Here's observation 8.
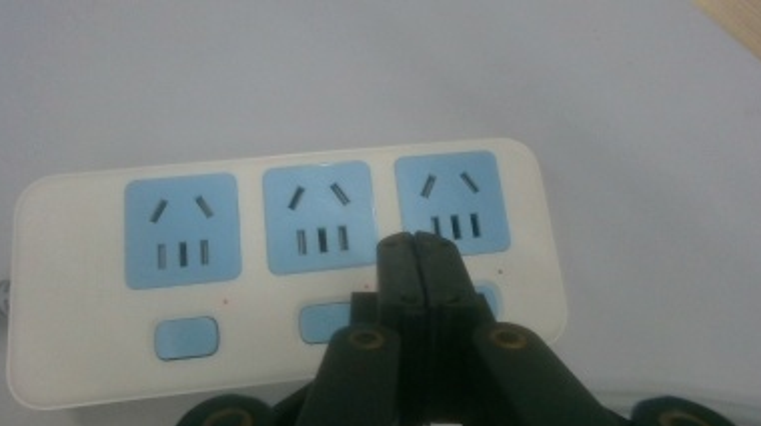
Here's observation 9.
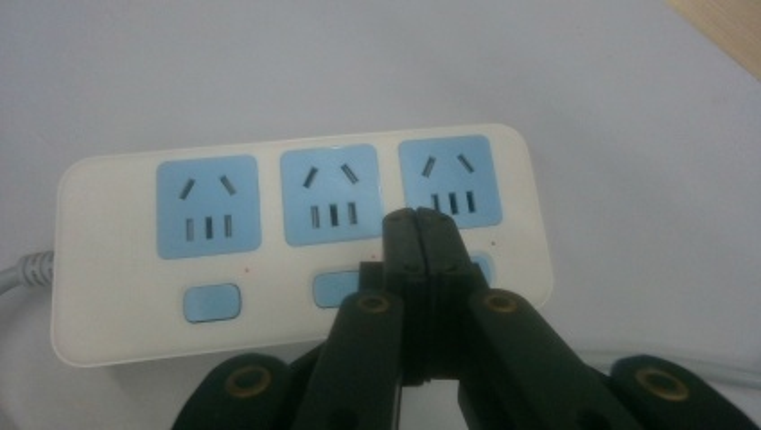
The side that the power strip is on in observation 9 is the left.
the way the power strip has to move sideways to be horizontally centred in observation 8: right.
